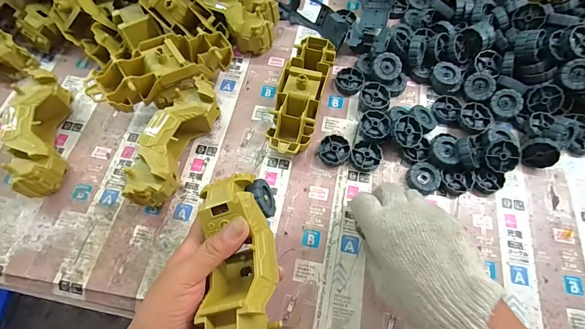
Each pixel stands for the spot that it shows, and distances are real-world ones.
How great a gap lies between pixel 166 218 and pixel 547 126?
481 mm

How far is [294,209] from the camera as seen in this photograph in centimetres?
38.8

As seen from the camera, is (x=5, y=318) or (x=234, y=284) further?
(x=5, y=318)

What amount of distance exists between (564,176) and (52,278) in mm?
627

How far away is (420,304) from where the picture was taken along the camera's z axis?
0.854 ft

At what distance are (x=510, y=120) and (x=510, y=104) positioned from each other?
28 mm

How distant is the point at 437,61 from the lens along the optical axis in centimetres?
45.8

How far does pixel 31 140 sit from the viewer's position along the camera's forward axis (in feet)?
1.225

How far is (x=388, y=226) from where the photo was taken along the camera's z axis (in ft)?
0.968

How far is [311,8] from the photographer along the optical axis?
1.733 ft

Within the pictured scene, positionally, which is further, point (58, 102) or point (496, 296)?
point (58, 102)

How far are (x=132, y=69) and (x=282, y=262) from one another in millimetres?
293

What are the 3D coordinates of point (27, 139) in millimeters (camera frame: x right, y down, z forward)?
(-304, -29, 374)

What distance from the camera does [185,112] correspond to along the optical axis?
0.388 meters

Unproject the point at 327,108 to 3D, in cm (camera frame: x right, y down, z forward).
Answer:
(4.8, -7.7, 44.6)

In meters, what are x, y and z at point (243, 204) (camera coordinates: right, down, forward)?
(-0.042, 0.035, 0.282)

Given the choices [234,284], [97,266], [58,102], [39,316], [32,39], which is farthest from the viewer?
[39,316]

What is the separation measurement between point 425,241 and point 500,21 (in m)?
0.379

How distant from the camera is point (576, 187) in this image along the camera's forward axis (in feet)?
1.349

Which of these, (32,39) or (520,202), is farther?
(32,39)

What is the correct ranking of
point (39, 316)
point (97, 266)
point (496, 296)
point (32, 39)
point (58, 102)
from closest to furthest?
point (496, 296), point (97, 266), point (58, 102), point (32, 39), point (39, 316)

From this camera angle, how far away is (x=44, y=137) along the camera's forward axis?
43.0 centimetres

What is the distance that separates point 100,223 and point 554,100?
0.589 m
